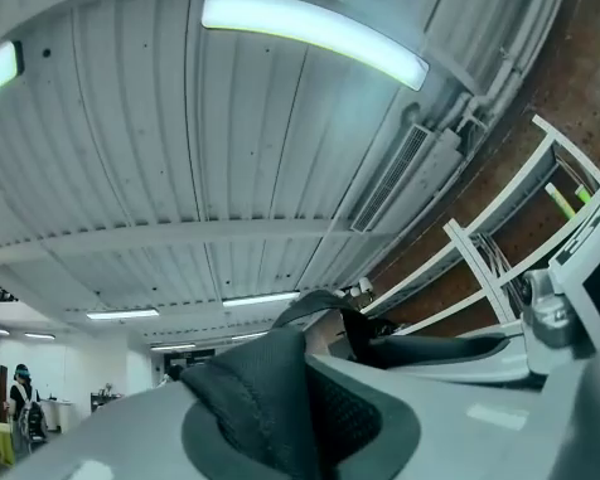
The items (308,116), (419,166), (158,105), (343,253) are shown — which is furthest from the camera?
(343,253)

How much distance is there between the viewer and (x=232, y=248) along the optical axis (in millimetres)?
2360

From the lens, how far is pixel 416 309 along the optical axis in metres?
2.28

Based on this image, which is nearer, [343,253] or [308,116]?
[308,116]

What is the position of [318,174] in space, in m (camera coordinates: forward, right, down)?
(1.844, 0.181, -0.649)

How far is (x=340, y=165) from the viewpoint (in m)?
1.83

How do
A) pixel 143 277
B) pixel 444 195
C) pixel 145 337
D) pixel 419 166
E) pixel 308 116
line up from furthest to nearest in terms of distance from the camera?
pixel 145 337 → pixel 143 277 → pixel 444 195 → pixel 419 166 → pixel 308 116

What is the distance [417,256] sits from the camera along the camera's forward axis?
232.1cm

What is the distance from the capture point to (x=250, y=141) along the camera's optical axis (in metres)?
1.42

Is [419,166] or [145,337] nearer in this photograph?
[419,166]

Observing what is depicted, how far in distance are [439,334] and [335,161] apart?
7.754ft

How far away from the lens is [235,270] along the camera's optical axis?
9.109 feet

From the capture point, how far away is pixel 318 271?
353.2 cm

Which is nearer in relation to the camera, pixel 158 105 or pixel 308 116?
pixel 158 105

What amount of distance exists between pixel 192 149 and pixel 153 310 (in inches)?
91.68

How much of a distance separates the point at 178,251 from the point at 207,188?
39.69 inches

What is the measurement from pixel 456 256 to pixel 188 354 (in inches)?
240.23

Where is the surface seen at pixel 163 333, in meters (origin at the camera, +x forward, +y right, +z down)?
(3.975, -3.635, 2.414)

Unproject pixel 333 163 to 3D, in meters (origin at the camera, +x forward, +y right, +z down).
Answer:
(1.785, 0.323, -0.747)

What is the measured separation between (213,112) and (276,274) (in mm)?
2534

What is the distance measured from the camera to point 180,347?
390.1 cm

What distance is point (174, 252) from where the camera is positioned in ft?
6.86

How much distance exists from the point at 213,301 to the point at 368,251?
3058 millimetres
